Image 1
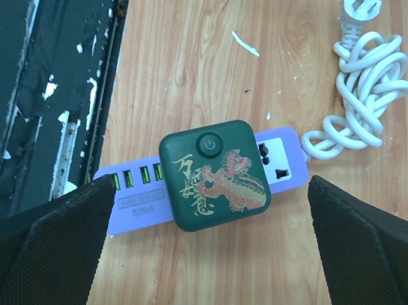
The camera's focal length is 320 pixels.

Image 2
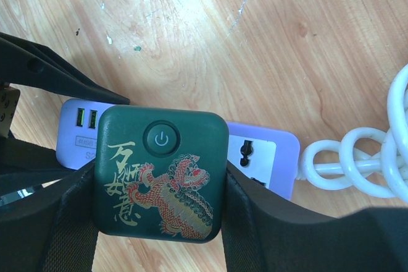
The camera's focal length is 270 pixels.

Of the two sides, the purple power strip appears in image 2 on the right.
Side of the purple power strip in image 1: left.
